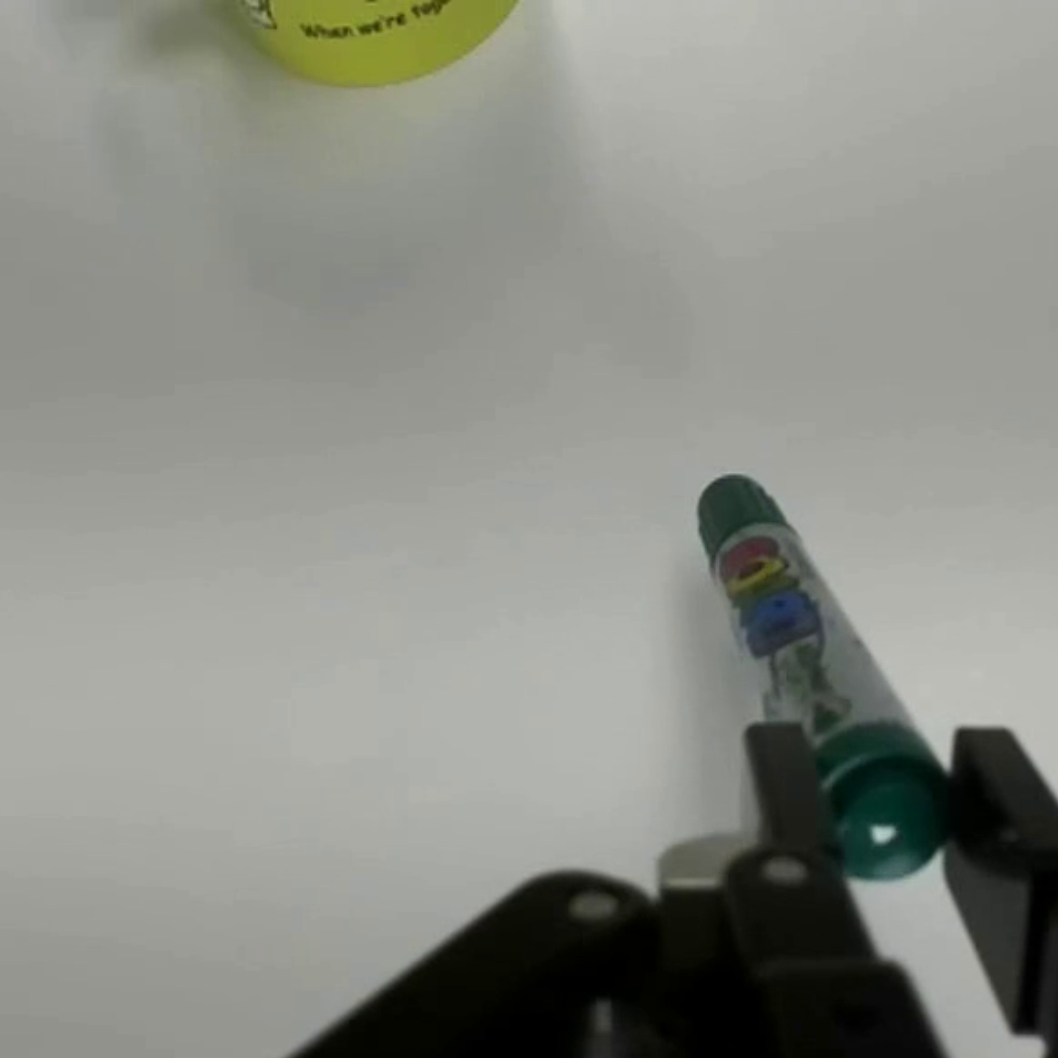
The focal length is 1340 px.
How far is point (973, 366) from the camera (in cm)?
30.4
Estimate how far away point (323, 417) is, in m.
0.325
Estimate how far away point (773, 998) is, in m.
0.101
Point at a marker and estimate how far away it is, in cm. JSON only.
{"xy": [822, 640], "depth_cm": 19.1}
